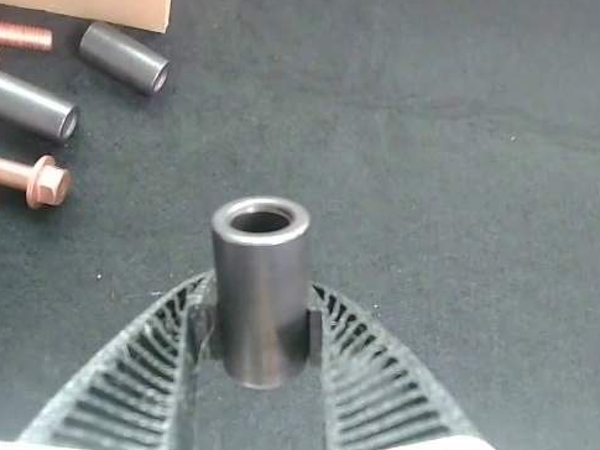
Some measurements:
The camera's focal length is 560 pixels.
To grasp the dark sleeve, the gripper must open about 19 mm.
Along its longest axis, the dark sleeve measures 42 mm.
